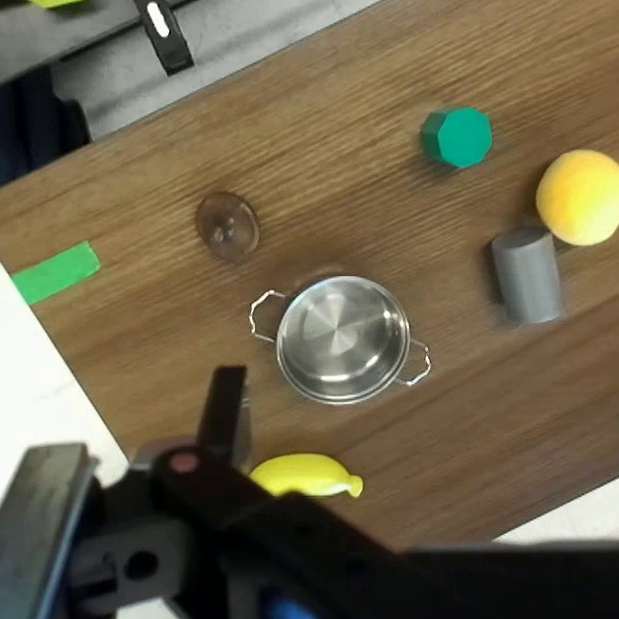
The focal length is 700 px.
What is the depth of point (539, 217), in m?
0.54
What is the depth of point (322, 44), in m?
0.48
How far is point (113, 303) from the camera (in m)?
0.51
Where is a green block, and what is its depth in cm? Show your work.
Position in the image: (458, 138)
Endpoints: (421, 138), (492, 138)
Size in the image = 492 - 421 = 71 px
Physical size ≈ 4.8 cm
Distance = focal length · physical size / size in the image = 700 · 4.8 / 71 = 47.3 cm
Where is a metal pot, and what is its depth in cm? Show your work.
Position in the image: (343, 341)
Endpoints: (276, 354), (409, 326)
Size in the image = √((409 - 276)² + (354 - 326)²) = 136 px
Physical size ≈ 10.1 cm
Distance = focal length · physical size / size in the image = 700 · 10.1 / 136 = 52.0 cm
